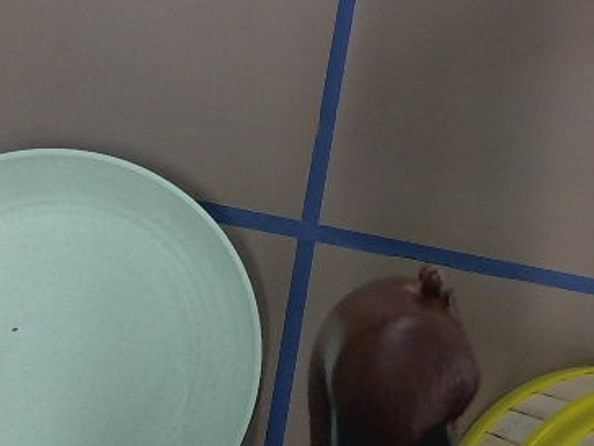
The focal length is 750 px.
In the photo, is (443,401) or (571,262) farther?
(571,262)

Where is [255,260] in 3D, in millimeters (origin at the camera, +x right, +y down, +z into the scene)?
(-23, 20, 414)

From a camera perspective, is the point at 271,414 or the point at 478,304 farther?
the point at 478,304

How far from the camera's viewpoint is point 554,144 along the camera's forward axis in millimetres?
457

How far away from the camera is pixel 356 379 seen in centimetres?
15.1

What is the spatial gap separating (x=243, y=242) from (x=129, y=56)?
4.68 inches

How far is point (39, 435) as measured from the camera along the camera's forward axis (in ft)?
1.255

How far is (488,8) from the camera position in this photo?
45.7 centimetres

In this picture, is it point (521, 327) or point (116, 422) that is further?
point (521, 327)

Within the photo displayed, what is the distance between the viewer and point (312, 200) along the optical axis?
16.69 inches

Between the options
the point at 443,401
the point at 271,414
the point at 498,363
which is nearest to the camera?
the point at 443,401

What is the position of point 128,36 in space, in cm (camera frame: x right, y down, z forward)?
(-9.2, -10.2, 41.1)

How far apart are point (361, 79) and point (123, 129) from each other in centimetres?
13.8

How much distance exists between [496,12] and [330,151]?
0.141 meters

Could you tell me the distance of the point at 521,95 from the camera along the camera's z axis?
1.495ft

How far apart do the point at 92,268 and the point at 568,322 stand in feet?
0.903

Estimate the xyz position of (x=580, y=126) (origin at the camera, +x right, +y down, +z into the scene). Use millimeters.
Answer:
(177, -60, 462)

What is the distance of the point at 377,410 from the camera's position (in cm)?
14.7

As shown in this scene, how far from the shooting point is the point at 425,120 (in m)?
0.442

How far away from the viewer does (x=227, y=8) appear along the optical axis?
1.390 ft

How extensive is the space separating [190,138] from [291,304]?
10.6 centimetres

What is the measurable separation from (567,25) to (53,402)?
37.1 centimetres

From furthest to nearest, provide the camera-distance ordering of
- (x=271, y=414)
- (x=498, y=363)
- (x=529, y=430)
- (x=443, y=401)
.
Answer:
(x=498, y=363)
(x=271, y=414)
(x=529, y=430)
(x=443, y=401)
